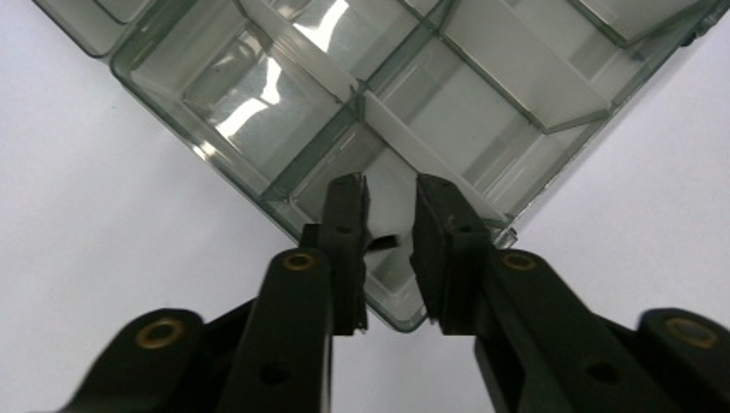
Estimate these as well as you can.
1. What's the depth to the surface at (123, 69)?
The distance from the camera to the surface at (123, 69) is 119 millimetres.
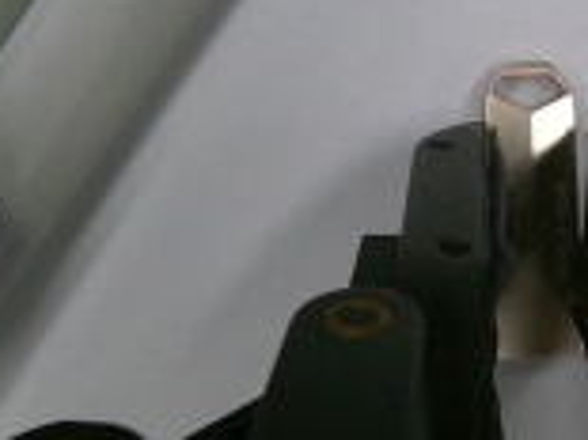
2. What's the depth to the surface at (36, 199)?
The distance from the camera to the surface at (36, 199) is 116 millimetres.
